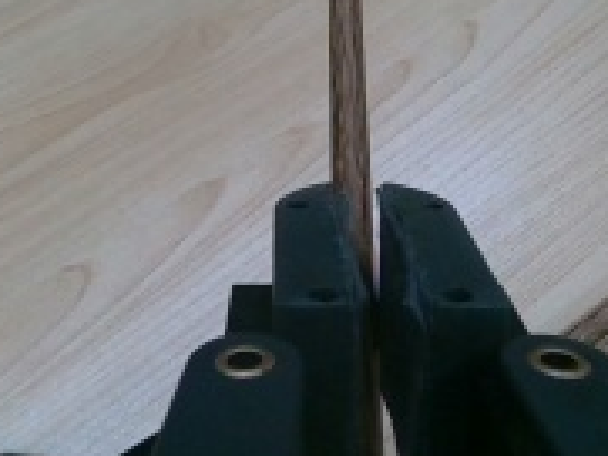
pixel (x=596, y=444) depth (from camera) ... 6.1 centimeters.
distance camera to pixel (x=371, y=15) ... 27.9 centimeters.
pixel (x=371, y=15) to pixel (x=152, y=206) straight line ... 11.5 centimeters.
pixel (x=515, y=82) vs pixel (x=8, y=420) farther ... Pixel (x=515, y=82).
more distant: pixel (x=498, y=246) or pixel (x=317, y=447) ... Pixel (x=498, y=246).
distance from camera to pixel (x=152, y=206) ... 23.2 centimeters.
